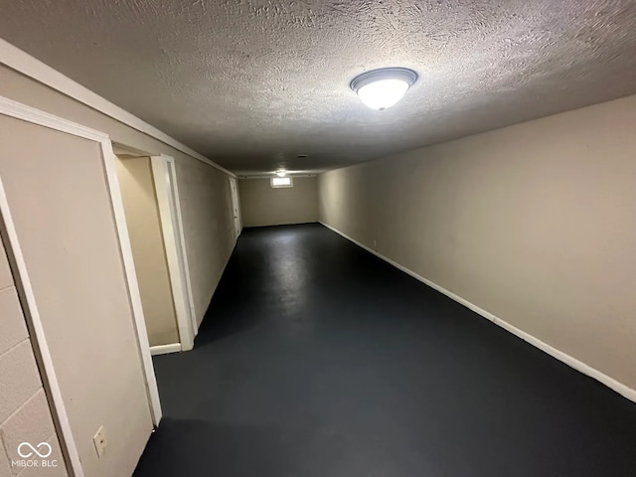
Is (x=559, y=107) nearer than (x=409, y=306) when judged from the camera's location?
Yes

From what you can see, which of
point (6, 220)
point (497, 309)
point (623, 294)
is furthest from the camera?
point (497, 309)

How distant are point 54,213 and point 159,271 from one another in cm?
159

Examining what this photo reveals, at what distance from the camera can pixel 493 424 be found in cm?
174

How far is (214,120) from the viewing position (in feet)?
6.59

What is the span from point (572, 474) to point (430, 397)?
2.48ft

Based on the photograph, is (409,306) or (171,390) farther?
(409,306)

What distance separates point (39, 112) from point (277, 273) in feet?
13.5

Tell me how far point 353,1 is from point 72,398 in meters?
1.73

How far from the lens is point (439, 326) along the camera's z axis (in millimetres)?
2980

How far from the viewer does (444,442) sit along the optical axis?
164cm

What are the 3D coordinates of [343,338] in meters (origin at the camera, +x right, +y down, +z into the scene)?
(0.26, 1.01, 2.83)

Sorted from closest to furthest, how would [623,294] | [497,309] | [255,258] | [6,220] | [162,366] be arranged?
[6,220] < [623,294] < [162,366] < [497,309] < [255,258]

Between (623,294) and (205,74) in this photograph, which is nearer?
(205,74)

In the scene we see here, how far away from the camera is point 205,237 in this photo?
12.6 ft

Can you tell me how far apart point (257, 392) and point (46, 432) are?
135 cm

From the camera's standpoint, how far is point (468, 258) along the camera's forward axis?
3.33m

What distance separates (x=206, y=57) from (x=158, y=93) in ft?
1.83

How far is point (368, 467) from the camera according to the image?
1521 millimetres

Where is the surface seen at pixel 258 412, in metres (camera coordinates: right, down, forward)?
(-0.41, 1.20, 1.93)

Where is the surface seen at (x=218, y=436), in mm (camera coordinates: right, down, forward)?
(-626, 1243, 1752)

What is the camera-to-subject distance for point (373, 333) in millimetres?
2904

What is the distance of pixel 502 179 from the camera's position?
9.16 feet
